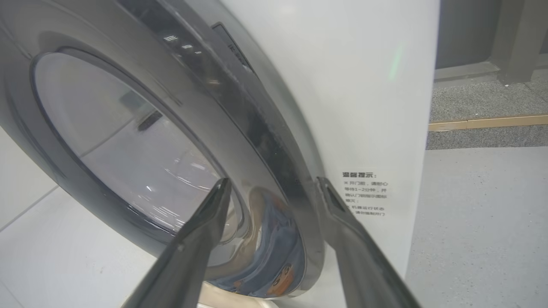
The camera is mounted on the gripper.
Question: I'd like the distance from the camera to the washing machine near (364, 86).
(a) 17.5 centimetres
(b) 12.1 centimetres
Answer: (b) 12.1 centimetres

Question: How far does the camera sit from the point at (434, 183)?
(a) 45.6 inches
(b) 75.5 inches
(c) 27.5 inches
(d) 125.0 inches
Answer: (c) 27.5 inches

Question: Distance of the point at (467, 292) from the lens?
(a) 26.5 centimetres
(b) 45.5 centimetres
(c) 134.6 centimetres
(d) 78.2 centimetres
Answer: (b) 45.5 centimetres

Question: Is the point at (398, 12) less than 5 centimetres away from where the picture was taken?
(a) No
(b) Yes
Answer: (a) No

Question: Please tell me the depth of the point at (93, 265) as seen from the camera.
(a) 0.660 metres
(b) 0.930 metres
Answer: (b) 0.930 metres

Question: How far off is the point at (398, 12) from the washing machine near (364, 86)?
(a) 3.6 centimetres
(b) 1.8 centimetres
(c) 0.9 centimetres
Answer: (a) 3.6 centimetres

